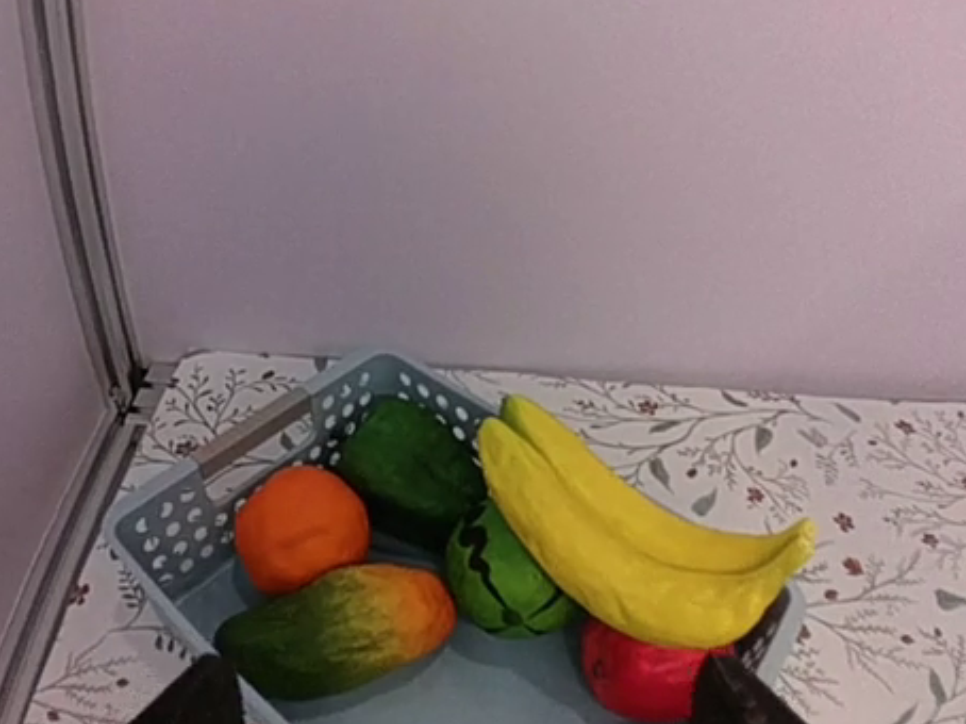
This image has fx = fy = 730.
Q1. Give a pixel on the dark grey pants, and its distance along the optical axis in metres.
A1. This photo doesn't show any dark grey pants.

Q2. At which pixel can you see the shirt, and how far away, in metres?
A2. I can't find the shirt in this picture.

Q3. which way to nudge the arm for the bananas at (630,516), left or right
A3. My answer: right.

